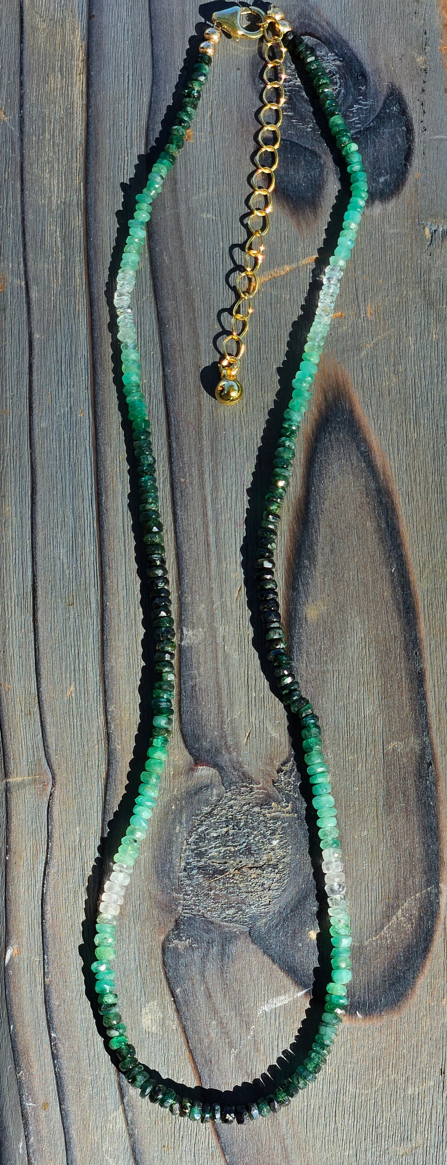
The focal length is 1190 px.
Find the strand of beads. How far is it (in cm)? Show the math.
Location: (271, 624)
Edge pixels: (214, 29), (214, 1114)
Span in the image = 1114 - 29 = 1085 px
Physical span ~ 17.3 cm
Depth = focal length * physical span / span in the image = 1190 * 17.3 / 1085 = 19.0 cm
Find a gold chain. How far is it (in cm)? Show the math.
Location: (255, 201)
Edge pixels: (230, 403), (276, 8)
Span in the image = sqrt((276 - 230)**2 + (403 - 8)**2) = 398 px
Physical span ~ 7.0 cm
Depth = focal length * physical span / span in the image = 1190 * 7.0 / 398 = 20.9 cm
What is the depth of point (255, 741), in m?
0.193
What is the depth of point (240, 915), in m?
0.187
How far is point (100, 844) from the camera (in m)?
0.189
